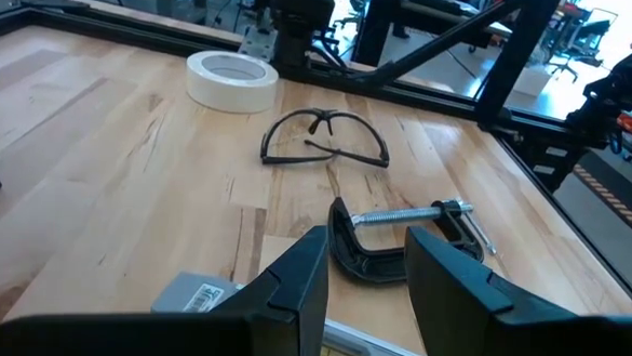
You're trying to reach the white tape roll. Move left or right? left
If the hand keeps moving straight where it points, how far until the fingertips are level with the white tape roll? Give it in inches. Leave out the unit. 14
